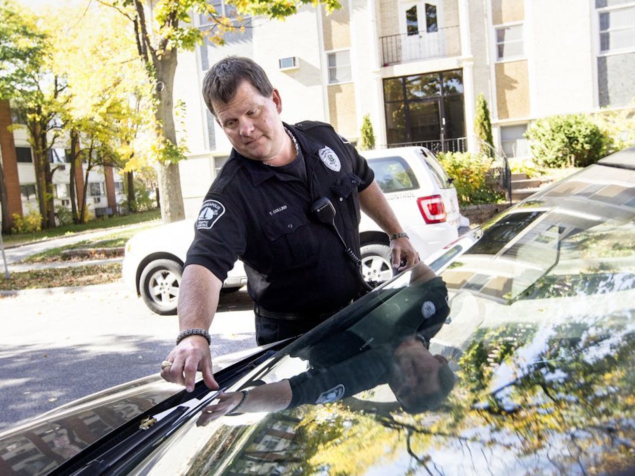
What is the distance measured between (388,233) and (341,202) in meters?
0.45

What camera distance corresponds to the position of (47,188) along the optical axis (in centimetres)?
3412

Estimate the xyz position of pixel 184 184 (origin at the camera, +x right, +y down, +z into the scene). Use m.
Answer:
(-4.99, -2.00, 23.89)

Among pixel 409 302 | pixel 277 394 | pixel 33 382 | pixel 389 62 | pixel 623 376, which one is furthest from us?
pixel 389 62

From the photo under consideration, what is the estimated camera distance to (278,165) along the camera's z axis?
239cm

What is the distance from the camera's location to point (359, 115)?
72.3 ft

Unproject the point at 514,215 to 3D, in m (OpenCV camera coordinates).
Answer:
(0.72, -0.08, 2.34)

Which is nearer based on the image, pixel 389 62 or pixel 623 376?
pixel 623 376

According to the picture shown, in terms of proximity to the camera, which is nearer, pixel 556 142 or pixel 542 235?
pixel 542 235

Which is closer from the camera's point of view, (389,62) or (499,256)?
(499,256)

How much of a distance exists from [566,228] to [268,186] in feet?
3.35

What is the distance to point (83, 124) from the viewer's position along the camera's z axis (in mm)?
29569

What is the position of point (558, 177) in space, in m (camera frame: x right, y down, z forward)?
(6.04, -1.53, 16.17)

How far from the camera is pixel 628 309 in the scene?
137cm

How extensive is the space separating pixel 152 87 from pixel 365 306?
10830 millimetres

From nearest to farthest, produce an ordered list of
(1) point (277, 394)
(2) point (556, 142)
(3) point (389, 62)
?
(1) point (277, 394), (2) point (556, 142), (3) point (389, 62)

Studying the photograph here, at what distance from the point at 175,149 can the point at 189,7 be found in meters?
2.53

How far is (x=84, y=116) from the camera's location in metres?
27.4

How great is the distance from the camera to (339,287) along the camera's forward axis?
243 cm

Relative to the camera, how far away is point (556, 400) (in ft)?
3.66

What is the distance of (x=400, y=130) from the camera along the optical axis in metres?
22.4

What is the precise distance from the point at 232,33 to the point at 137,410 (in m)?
22.4

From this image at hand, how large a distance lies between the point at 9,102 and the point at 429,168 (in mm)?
32298
